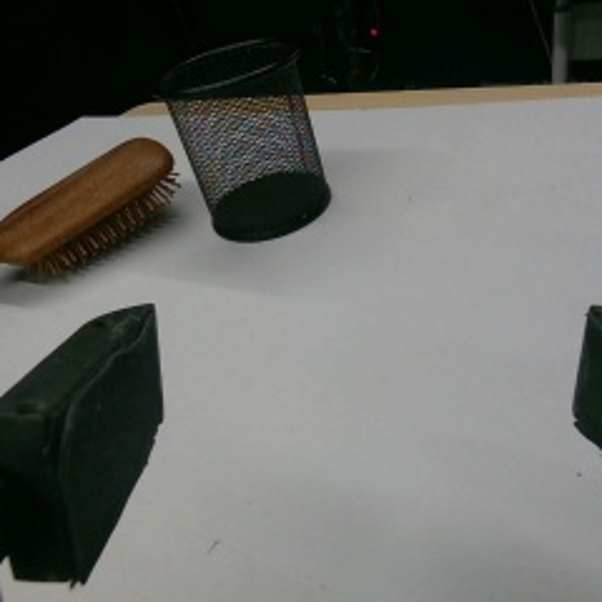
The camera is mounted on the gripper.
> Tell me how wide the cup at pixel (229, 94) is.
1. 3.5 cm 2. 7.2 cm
2. 7.2 cm
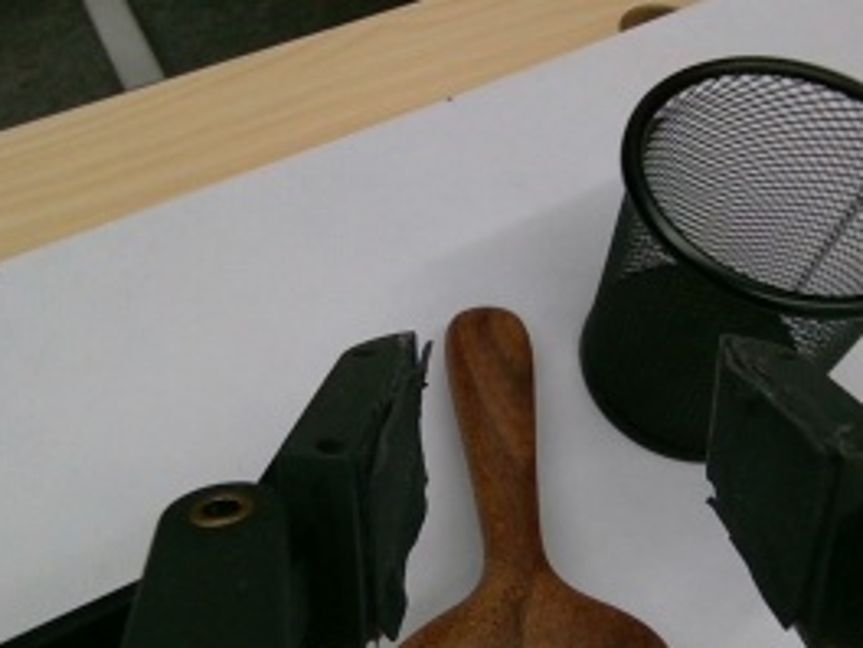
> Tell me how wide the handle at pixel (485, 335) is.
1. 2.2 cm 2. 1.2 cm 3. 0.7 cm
1. 2.2 cm
